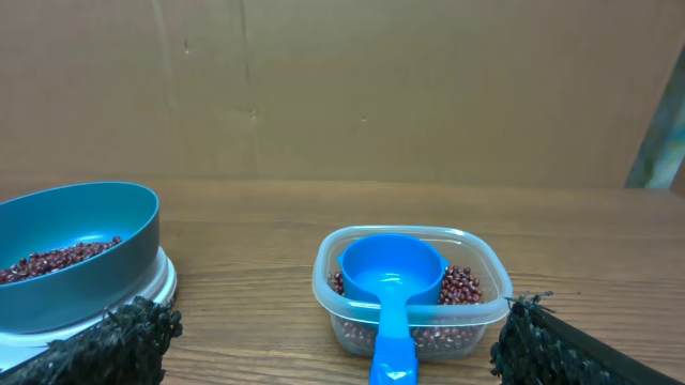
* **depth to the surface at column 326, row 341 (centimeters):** 31.2
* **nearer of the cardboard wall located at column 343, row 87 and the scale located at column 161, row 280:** scale
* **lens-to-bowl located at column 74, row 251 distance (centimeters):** 34.9
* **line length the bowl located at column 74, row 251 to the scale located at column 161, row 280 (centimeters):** 9.9
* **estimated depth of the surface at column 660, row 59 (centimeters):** 52.6
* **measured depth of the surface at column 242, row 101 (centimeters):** 59.3
